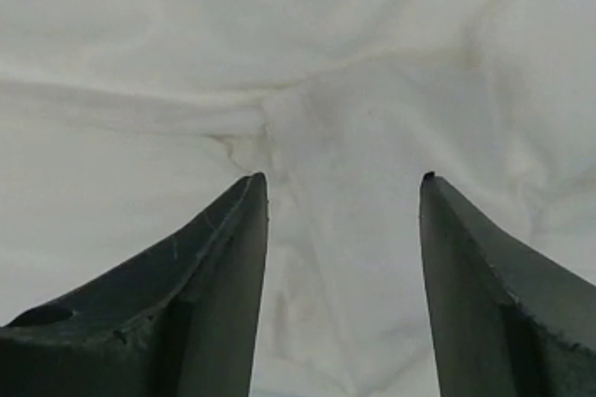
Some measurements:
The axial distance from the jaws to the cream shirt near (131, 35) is 4.8 in.
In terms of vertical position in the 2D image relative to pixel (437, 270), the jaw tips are further up.
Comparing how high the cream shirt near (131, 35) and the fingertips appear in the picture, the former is higher.
